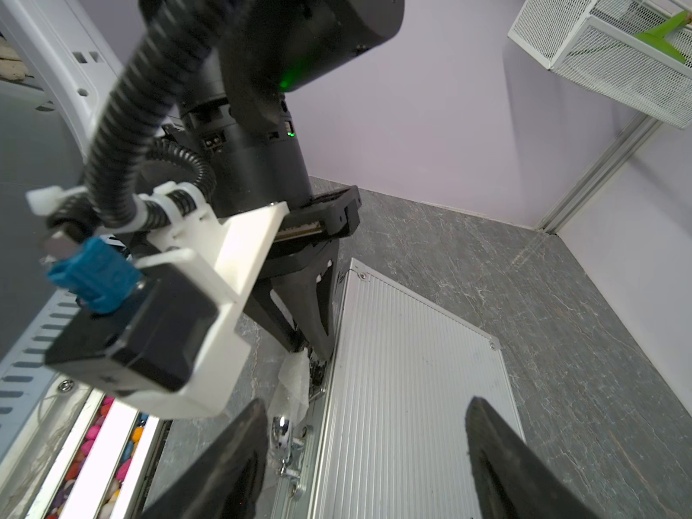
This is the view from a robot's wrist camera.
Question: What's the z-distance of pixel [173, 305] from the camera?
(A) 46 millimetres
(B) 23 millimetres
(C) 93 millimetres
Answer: C

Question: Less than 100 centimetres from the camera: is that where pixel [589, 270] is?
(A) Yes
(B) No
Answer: A

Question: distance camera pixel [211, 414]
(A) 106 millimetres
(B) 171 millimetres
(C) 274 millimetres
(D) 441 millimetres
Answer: A

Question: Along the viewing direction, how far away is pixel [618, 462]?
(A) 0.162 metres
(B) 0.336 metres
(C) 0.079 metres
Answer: B

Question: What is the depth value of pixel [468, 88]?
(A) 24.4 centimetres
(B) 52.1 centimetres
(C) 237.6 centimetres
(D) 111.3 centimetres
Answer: B

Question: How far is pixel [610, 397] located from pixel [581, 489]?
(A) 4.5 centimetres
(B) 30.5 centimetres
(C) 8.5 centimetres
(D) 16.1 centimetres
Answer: D

